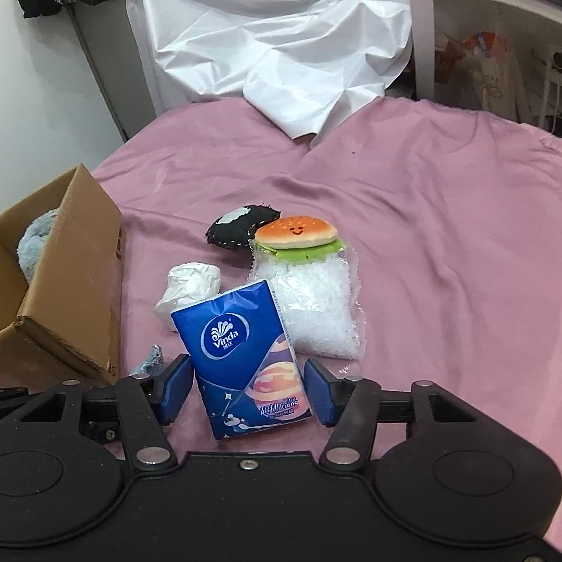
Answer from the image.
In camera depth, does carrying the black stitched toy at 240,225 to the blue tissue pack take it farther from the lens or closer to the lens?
Closer
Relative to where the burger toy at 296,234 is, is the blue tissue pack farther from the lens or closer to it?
Closer
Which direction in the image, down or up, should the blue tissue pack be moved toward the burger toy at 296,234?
Up
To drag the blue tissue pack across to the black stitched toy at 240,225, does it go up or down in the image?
Up
